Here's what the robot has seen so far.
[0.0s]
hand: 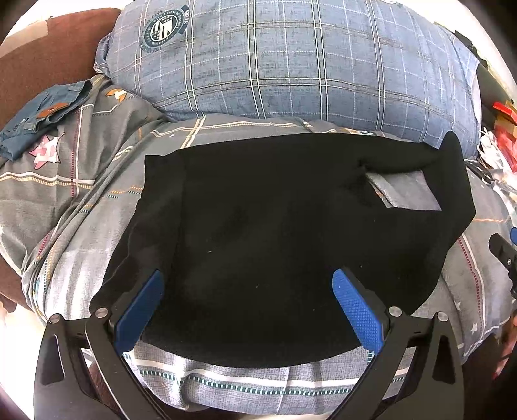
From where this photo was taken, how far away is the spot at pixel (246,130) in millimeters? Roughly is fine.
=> 349 mm
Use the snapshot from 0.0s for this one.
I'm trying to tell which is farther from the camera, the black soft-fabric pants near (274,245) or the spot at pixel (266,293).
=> the black soft-fabric pants near (274,245)
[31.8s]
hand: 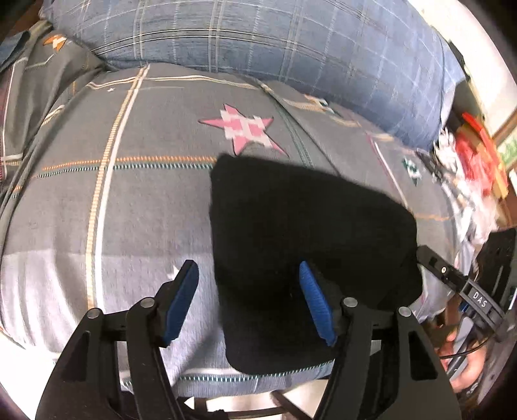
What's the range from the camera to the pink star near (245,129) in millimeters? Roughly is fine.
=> 232 mm
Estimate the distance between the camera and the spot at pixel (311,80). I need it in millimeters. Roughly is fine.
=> 362 mm
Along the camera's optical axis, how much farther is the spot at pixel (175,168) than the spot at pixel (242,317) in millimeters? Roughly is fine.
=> 71 mm
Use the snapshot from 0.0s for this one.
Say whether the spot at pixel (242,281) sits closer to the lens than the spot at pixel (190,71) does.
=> yes
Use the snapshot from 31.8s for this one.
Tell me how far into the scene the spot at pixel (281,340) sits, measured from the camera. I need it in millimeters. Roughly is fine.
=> 106 mm
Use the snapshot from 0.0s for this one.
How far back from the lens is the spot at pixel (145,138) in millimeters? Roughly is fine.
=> 355 mm
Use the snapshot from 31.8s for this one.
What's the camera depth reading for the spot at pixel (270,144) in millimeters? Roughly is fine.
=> 229 mm
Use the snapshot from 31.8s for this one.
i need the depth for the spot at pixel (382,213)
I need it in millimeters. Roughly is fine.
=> 174 mm
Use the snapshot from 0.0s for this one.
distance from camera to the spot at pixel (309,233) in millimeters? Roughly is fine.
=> 182 mm
